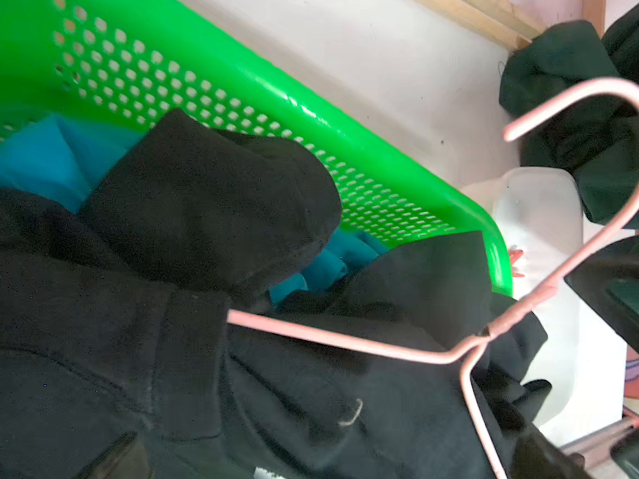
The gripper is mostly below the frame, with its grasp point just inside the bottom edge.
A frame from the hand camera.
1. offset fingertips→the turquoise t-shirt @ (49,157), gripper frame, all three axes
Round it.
Left: 4 inches / up: 2 inches / forward: 3 inches
